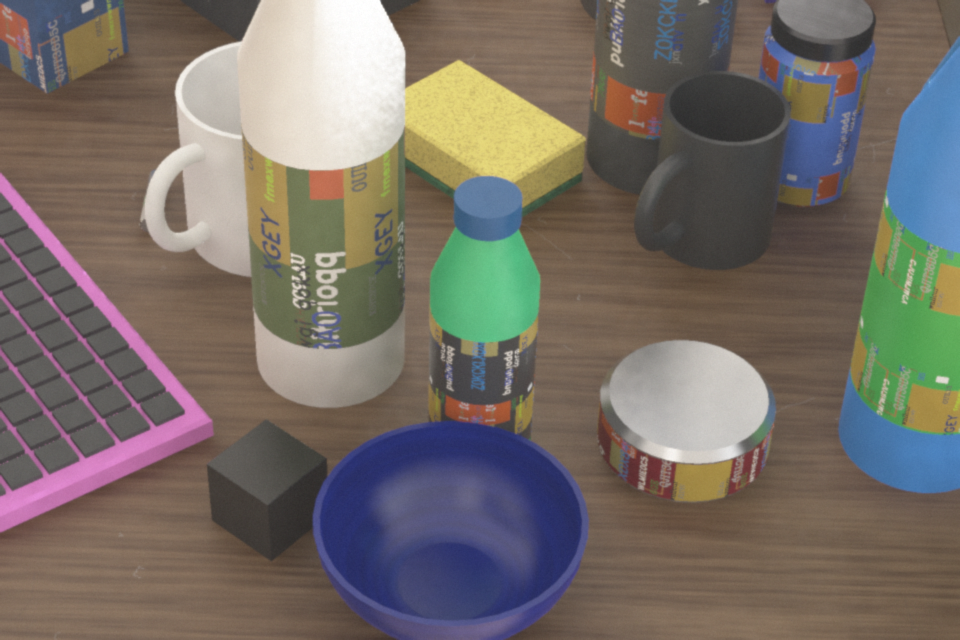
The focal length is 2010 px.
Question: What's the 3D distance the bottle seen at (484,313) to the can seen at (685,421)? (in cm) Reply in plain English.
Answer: The straight-line distance between the bottle seen at (484,313) and the can seen at (685,421) is 12.5 cm.

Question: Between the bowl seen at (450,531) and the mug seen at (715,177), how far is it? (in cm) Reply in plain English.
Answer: As the crow flies, the mug seen at (715,177) to the bowl seen at (450,531) is 24.7 cm.

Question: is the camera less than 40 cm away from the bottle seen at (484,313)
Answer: Nope

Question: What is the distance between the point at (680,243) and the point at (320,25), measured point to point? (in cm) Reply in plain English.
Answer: Between the point at (680,243) and the point at (320,25), the distance is 29.5 cm.

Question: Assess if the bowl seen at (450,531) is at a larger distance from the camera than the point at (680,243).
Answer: Nope

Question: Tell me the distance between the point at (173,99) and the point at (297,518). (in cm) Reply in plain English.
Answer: The distance from the point at (173,99) to the point at (297,518) is 36.2 cm.

